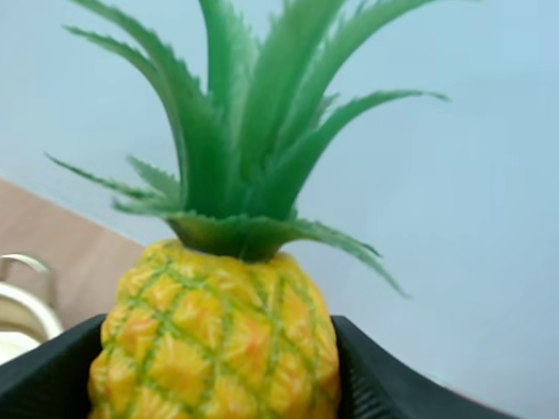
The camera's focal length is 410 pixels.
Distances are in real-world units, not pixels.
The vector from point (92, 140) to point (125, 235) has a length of 15 cm.
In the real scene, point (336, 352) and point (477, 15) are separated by 16 cm, point to point.
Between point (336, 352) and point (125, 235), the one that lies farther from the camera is point (125, 235).
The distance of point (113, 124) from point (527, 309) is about 35 cm.
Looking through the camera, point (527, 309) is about 31 cm away.
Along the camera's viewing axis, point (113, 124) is 33 cm out.
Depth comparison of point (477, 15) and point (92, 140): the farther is point (92, 140).
